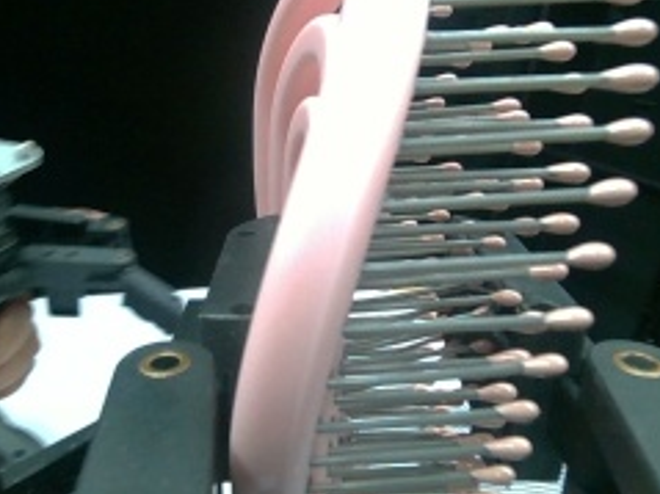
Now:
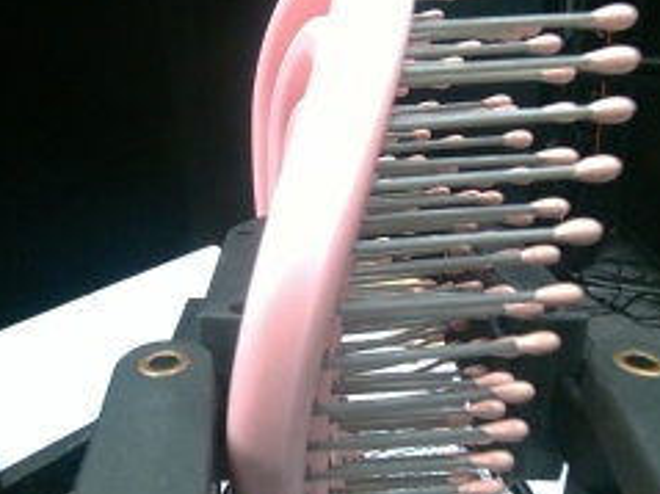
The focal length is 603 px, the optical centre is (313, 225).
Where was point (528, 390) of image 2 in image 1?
moved
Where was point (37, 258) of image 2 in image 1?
[194, 241]
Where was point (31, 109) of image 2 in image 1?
[231, 120]
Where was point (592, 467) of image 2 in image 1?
on the gripper
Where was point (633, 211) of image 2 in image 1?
out of view
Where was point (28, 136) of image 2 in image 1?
[221, 142]
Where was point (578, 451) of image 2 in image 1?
on the gripper
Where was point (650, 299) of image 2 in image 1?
out of view
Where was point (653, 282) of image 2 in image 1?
out of view
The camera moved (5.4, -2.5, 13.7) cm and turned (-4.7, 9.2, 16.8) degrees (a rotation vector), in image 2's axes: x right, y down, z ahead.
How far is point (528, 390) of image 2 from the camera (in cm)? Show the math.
In image 1: it moved, so can't triangulate
Estimated depth ~ 7.7 cm
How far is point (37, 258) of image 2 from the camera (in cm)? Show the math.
In image 1: (194, 241)
Lens distortion: small
Corrected for the turn = (194, 241) rotated by (4.7, -9.2, -16.8) degrees = (94, 242)
Shift in x = 94 - 37 = 57 px
Pixels from centre = 94 - 313 = -219 px
Depth = (focal length * move right - pixels from centre * move ahead) / shift = (603 * 5.4 - (-219) * 13.7) / 57 = (3256.2 - (-3000.3)) / 57 = 6256.5 / 57 = 109.8 cm
